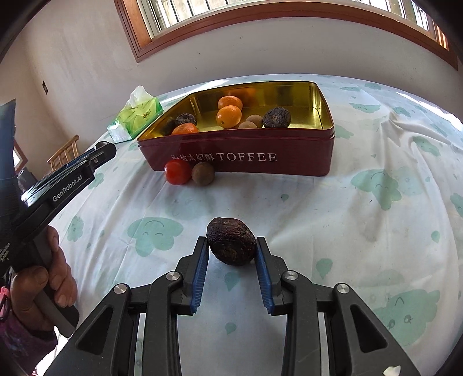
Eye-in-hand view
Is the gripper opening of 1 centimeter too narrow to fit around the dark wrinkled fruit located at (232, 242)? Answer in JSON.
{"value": true}
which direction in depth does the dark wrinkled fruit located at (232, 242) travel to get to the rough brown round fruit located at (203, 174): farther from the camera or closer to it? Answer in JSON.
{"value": "farther"}
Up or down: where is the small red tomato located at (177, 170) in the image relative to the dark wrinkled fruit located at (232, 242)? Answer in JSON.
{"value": "up"}
